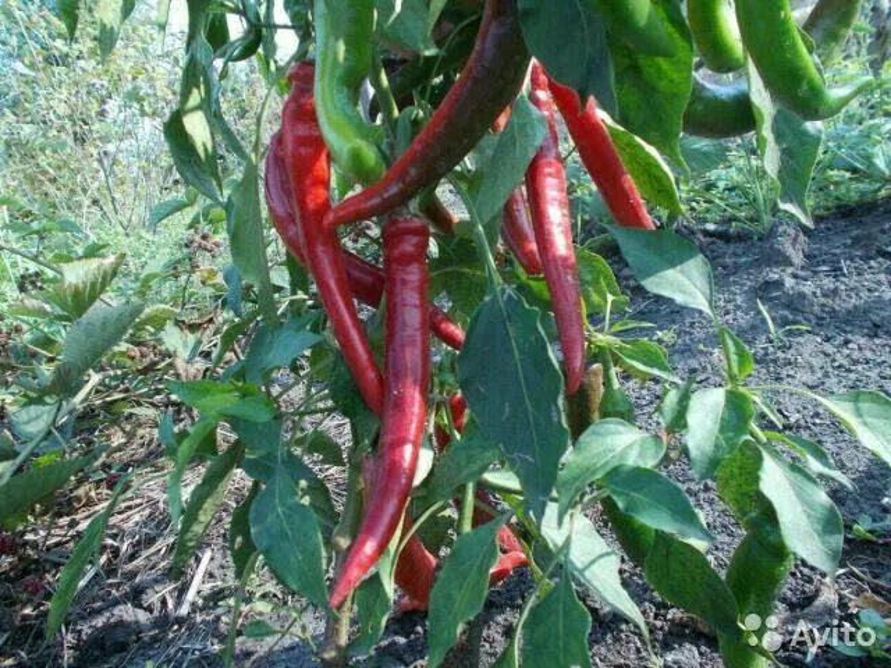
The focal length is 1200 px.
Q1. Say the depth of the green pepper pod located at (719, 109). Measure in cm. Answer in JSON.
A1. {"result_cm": 60.6}

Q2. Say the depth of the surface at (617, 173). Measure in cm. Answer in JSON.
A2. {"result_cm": 67.1}

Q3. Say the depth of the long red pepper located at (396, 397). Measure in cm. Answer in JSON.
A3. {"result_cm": 66.0}

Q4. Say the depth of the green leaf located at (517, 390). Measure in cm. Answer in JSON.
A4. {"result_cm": 58.5}

